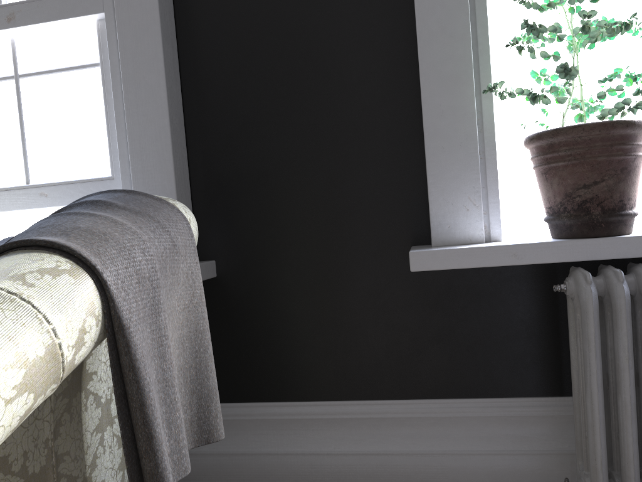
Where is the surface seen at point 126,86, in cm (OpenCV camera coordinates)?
(-74, -63, 211)

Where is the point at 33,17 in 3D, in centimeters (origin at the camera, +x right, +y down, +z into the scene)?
(-114, -93, 220)

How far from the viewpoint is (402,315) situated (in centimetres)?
211

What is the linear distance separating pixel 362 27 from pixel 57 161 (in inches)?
53.3

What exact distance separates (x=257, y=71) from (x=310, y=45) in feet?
0.75

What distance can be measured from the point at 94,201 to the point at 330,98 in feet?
3.99

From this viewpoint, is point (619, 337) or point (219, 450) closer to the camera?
point (619, 337)

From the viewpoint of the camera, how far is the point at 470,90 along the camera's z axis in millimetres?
1879

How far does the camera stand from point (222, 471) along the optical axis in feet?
7.36

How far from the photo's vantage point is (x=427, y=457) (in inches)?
82.5

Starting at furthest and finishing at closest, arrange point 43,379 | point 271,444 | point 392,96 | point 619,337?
point 271,444, point 392,96, point 619,337, point 43,379

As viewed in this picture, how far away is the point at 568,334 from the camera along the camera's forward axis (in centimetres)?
183

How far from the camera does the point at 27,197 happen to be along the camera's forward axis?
2.32 m

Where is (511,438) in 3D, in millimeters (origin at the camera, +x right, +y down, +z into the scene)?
(700, 684, 2044)

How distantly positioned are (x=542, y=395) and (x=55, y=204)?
6.74ft

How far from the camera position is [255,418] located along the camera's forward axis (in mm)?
2225

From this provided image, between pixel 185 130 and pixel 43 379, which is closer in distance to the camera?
pixel 43 379

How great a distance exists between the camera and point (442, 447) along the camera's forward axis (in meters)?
2.09

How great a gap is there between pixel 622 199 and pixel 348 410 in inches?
47.7

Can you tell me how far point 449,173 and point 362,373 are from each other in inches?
32.7

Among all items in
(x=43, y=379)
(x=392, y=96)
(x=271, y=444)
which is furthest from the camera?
(x=271, y=444)

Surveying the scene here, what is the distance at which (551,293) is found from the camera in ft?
6.58

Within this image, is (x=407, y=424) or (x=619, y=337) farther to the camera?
(x=407, y=424)
